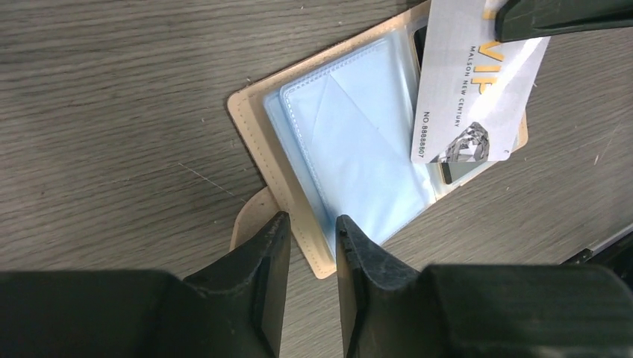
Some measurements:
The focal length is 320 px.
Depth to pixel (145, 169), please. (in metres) From where the picture was taken, pixel (145, 169) is about 0.120m away.
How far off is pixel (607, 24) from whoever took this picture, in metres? The camera's distance to pixel (607, 24) comes out to 0.126m.
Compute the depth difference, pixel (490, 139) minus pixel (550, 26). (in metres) Seen from the camera, pixel (490, 139) lies further off than pixel (550, 26) by about 0.040m.
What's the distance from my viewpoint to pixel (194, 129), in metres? In this image, the depth of pixel (194, 129) is roughly 0.123m.
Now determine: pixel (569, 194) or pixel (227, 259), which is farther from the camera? When pixel (569, 194) and pixel (227, 259) are compared by camera distance, the farther is pixel (569, 194).
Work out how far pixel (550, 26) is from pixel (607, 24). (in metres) Measured in 3D, the distance from pixel (550, 26) to pixel (607, 24) is 0.020m.
